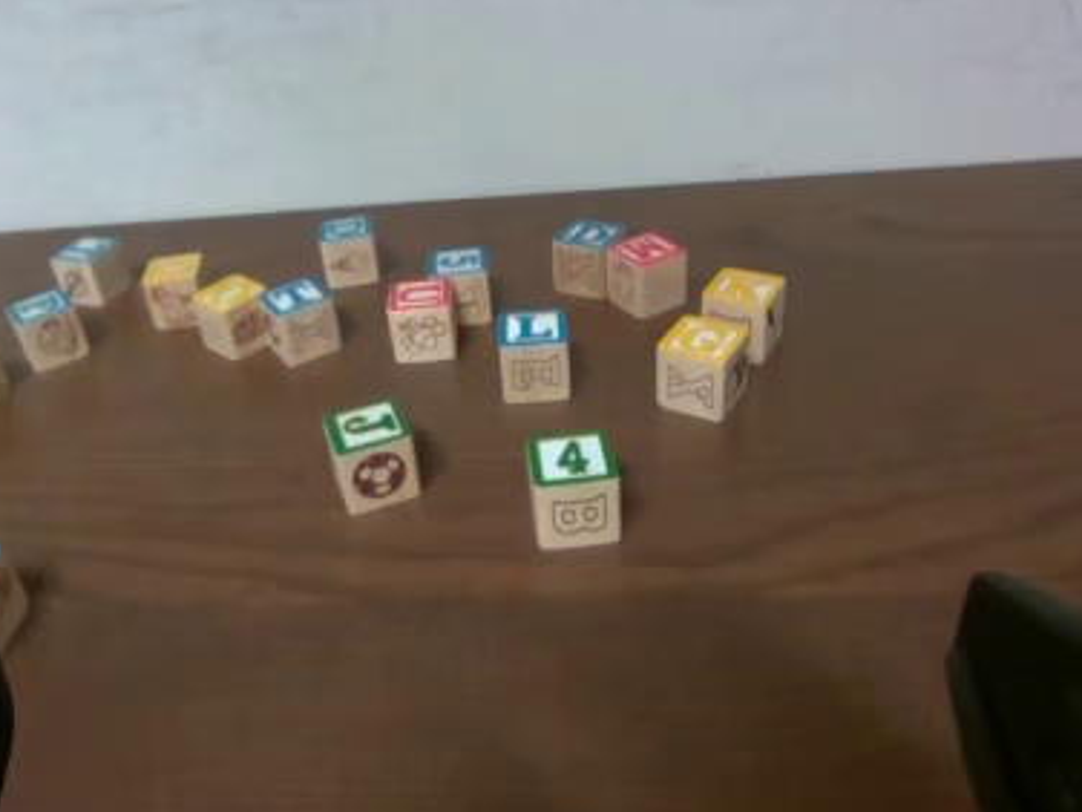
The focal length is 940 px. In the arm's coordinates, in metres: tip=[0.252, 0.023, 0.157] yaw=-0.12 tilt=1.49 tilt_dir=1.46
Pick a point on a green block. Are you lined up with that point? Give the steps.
Green block: pixel (375, 453)
Going straight down, the gripper lands: below the image
Error right in the image ≈ -0.044 m
Error up in the image ≈ 0.227 m
Image right, in the arm's axes = (cos(yaw), sin(yaw)) = (cos(-0.12), sin(-0.12)) = (0.993, -0.120)
Image up, in the arm's axes = (-sin(yaw), cos(yaw)) = (0.120, 0.993)
Move = error right × image right + error up × image up = -0.044 × (0.993, -0.120) + 0.227 × (0.120, 0.993) = (-0.016, 0.231) m
New position = tip + move = (0.252, 0.023) + (-0.016, 0.231) = (0.236, 0.254) m
Length of the move = √((-0.016)² + 0.231²) = 0.232 m
Lined up (within 0.02 m)? 0.232 ≥ 0.02, so no
